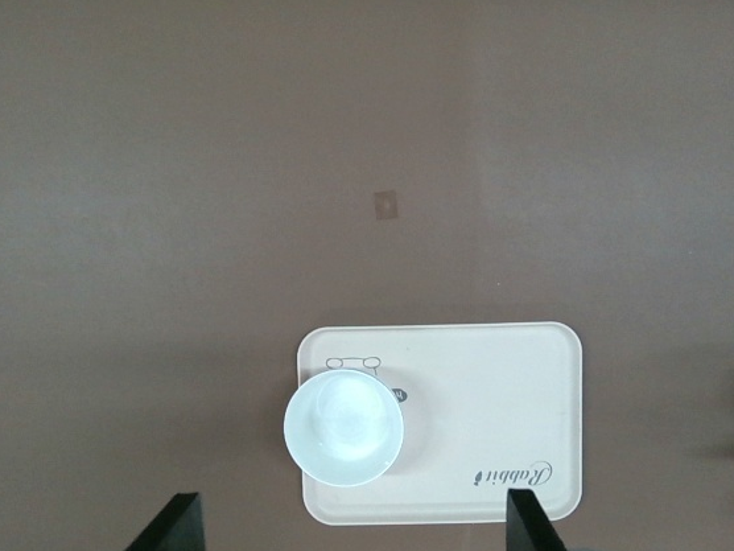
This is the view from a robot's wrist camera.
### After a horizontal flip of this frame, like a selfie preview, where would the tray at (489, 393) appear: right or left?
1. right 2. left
2

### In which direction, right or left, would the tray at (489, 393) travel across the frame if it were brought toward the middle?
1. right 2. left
2

